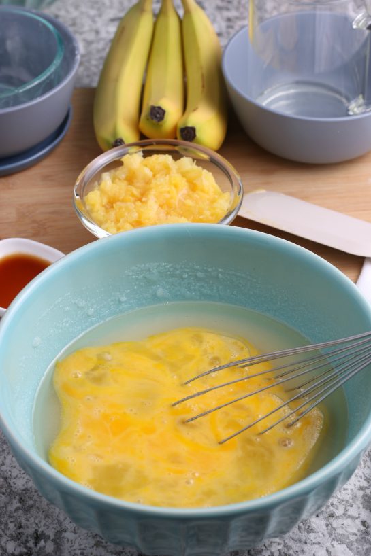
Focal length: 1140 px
The glass bowl at (147, 150) length?
0.114 m
What's the distance to the glass bowl at (147, 150) from the camera position?
0.839 m
